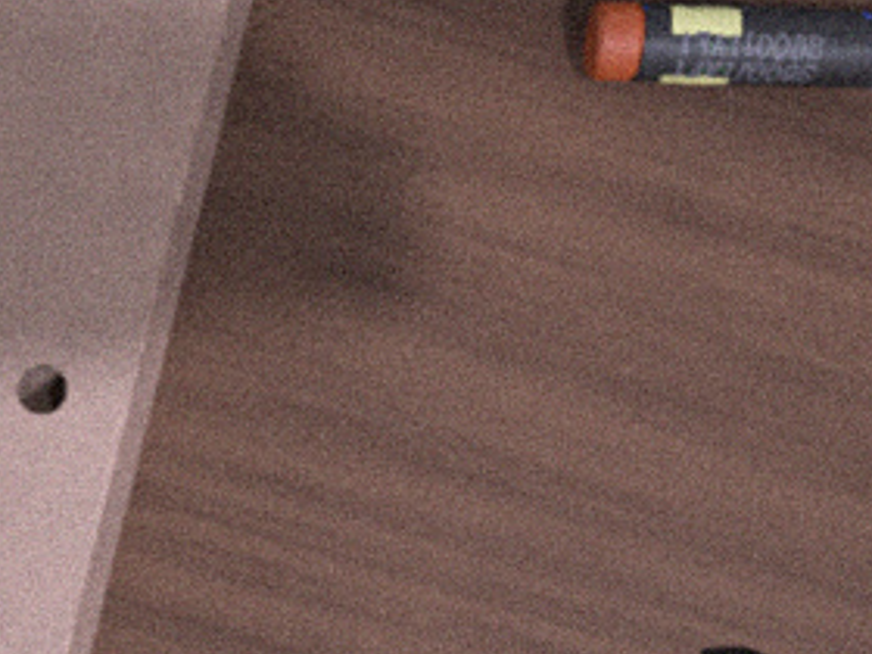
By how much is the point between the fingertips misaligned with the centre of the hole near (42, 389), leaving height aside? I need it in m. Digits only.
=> 0.07
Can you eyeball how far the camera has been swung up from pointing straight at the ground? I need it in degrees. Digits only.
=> 9
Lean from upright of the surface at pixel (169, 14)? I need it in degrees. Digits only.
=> 90
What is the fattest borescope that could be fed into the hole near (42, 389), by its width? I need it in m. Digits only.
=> 0.01
